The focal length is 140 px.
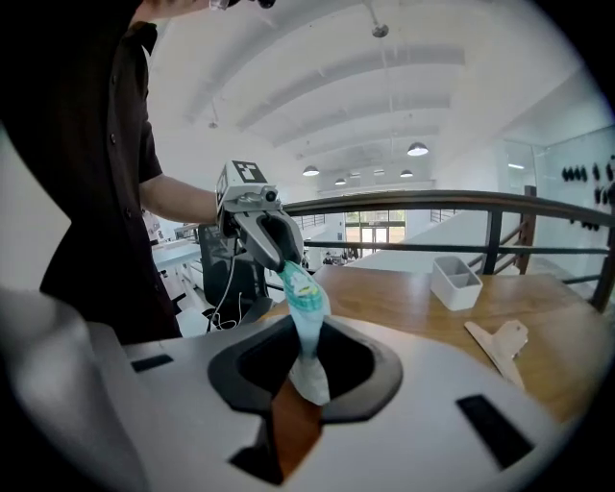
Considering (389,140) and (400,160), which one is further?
(400,160)

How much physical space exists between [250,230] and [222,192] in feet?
0.264

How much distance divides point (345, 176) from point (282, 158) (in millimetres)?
3067

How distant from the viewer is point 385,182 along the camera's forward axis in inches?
228.39

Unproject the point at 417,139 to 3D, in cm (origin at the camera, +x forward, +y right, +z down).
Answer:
(355.4, 373.2, -347.8)

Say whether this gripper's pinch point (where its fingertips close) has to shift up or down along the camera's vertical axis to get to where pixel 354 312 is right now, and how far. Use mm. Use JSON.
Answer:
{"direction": "down", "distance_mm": 109}

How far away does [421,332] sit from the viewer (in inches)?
8.08

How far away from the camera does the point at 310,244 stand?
32.86 inches

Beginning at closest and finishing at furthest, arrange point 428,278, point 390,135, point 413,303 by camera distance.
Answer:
point 413,303 < point 428,278 < point 390,135

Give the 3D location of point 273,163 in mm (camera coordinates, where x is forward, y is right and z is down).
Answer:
(5008, -1286, -2980)

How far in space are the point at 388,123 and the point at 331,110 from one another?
5.732 feet

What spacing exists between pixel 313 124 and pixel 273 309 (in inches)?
193.62

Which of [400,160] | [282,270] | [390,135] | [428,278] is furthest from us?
[400,160]

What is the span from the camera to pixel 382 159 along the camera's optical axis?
5.167 meters

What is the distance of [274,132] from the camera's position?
3831 millimetres

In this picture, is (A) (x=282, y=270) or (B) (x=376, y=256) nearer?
(A) (x=282, y=270)

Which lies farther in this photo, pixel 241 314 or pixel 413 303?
pixel 241 314

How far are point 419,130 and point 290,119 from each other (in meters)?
3.941

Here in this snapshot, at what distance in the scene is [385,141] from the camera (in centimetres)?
402.2

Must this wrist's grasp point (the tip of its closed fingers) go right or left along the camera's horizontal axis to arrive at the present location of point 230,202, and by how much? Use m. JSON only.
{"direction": "left", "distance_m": 0.107}

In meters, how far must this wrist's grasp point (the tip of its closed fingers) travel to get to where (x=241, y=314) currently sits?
0.842

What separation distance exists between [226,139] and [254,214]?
4670mm

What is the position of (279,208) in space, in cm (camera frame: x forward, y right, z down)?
(24.5, -4.9, -6.0)

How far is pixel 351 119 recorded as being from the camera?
3.178 meters

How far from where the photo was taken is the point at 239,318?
2.416ft

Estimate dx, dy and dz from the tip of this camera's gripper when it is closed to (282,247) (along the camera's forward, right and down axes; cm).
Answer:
(11.6, -3.2, -4.5)

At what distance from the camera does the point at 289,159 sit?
5.481 metres
